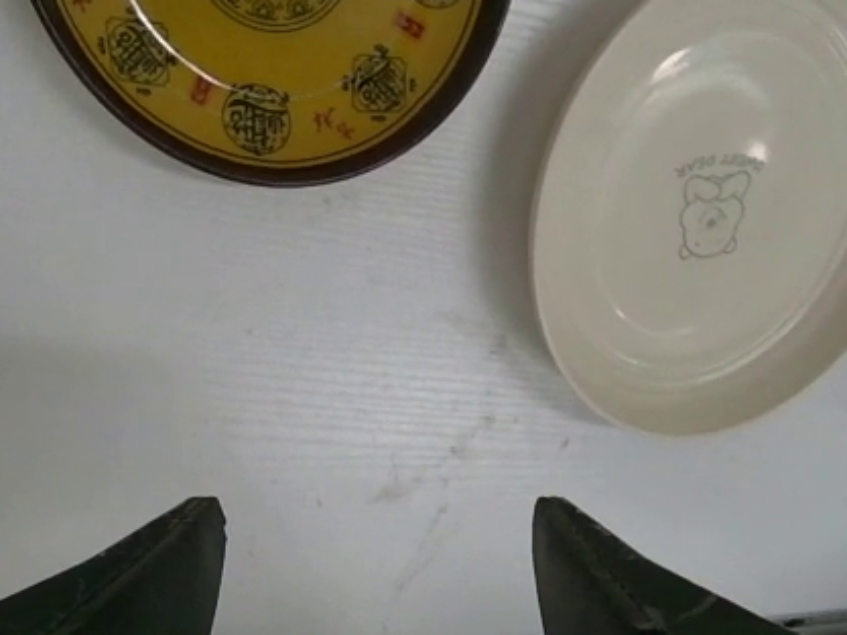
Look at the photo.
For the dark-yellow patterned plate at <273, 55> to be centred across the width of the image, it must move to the right.
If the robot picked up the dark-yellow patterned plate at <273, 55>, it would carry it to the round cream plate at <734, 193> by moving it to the right in the frame.
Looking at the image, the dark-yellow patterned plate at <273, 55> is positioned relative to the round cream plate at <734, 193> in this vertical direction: up.
